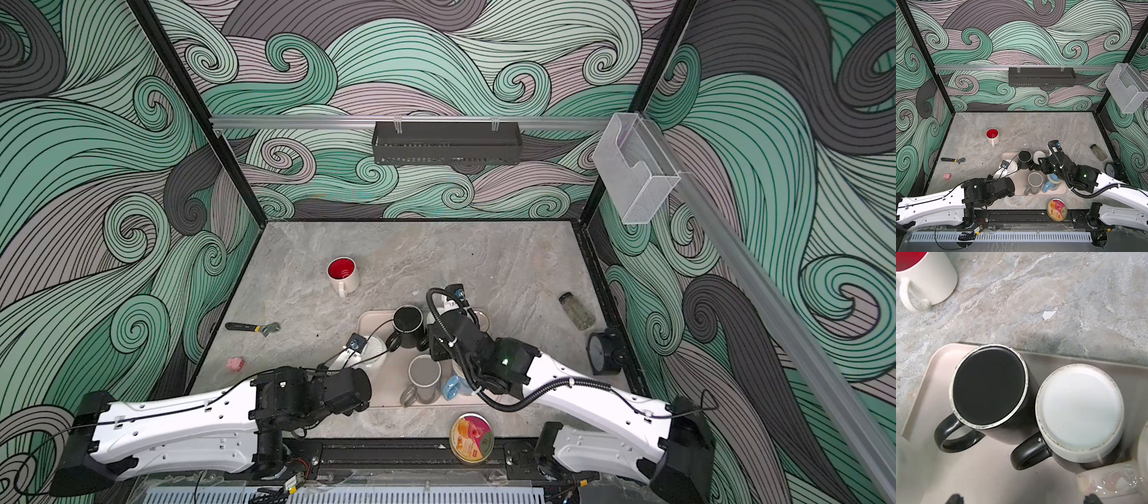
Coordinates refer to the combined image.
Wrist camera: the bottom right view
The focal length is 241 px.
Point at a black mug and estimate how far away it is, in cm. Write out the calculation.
Pixel: (988, 385)
Endpoints: (985, 345), (985, 435)
Size in the image = 435 − 345 = 90 px
Physical size ≈ 8.1 cm
Distance = focal length × physical size ÷ size in the image = 241 × 8.1 ÷ 90 = 21.7 cm
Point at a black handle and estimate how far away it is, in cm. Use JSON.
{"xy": [1032, 452], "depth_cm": 22.2}
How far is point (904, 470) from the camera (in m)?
0.200
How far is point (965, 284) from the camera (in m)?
0.423
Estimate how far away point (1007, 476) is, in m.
0.281
